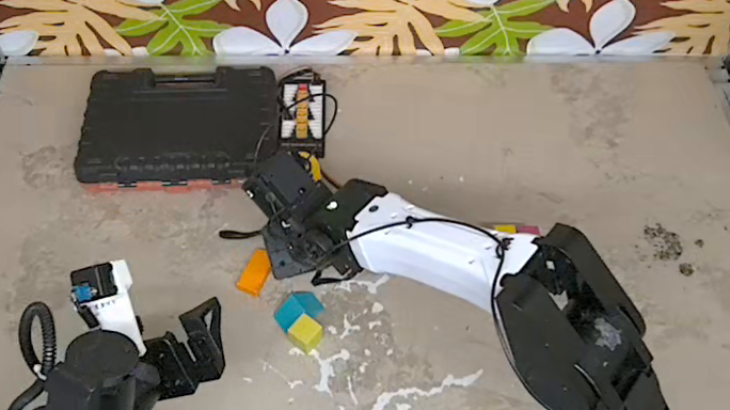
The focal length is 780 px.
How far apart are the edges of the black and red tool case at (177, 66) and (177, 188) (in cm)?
21.4
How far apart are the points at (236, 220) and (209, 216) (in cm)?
3.8
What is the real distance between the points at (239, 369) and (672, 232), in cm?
59.4
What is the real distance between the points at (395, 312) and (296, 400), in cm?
16.4
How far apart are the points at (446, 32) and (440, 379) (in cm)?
55.2
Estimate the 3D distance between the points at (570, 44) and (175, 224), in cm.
67.9
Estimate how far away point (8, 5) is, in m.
1.185
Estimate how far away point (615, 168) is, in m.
1.109
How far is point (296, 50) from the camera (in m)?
1.258
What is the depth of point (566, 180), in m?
1.100
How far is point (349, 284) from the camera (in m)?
0.986
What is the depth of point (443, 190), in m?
1.076
